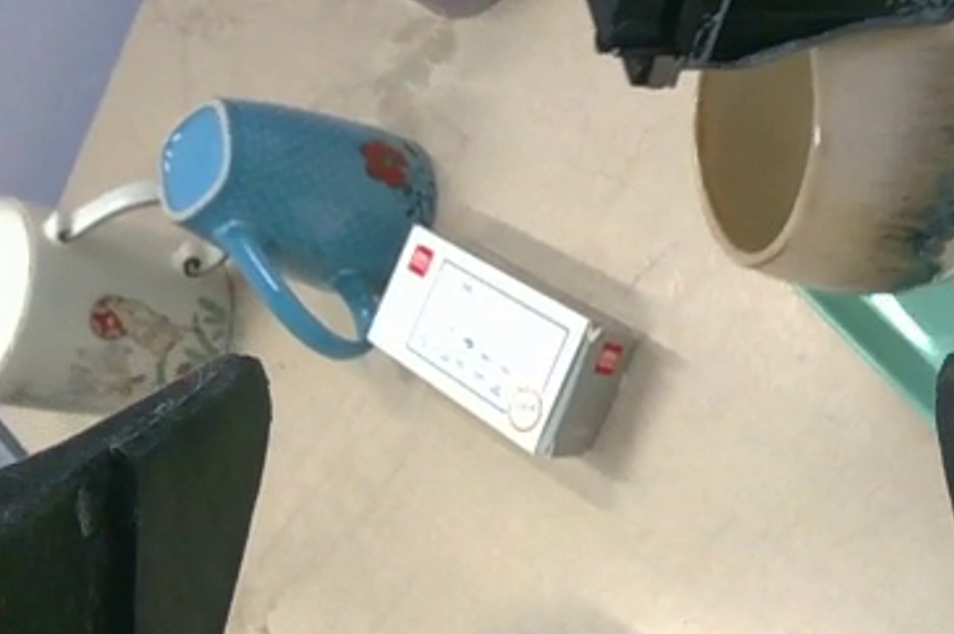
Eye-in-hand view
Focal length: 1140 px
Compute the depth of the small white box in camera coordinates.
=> 17.1 inches
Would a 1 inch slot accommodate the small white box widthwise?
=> no
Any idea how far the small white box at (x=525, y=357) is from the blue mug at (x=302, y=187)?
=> 5.1 inches
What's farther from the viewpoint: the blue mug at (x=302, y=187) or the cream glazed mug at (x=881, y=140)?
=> the blue mug
